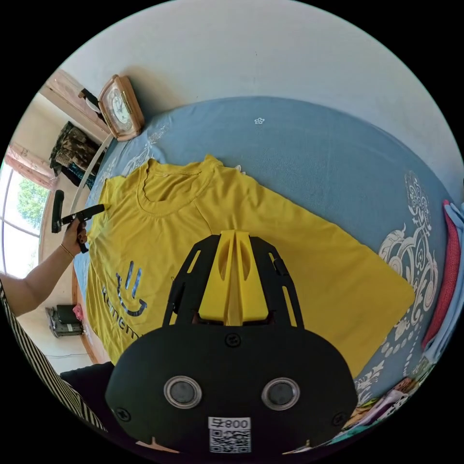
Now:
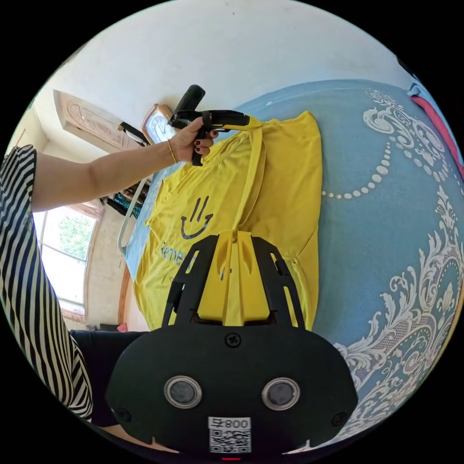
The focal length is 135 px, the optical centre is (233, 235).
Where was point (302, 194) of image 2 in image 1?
hidden
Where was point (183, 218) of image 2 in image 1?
[119, 277]
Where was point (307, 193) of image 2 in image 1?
hidden
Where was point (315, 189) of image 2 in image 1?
hidden
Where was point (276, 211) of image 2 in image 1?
hidden
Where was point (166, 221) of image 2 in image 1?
[104, 260]
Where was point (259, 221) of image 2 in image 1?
hidden
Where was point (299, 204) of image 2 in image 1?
hidden
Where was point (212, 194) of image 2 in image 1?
[145, 272]
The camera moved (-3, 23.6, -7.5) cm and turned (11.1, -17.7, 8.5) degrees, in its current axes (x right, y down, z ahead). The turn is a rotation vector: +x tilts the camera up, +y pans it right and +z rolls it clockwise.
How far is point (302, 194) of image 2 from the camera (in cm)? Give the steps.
In image 1: hidden, so can't triangulate
Estimated depth ~ 17.6 cm
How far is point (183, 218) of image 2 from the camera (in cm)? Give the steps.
In image 1: (119, 277)
Lens distortion: too large to triangulate
Estimated depth ~ 36.7 cm
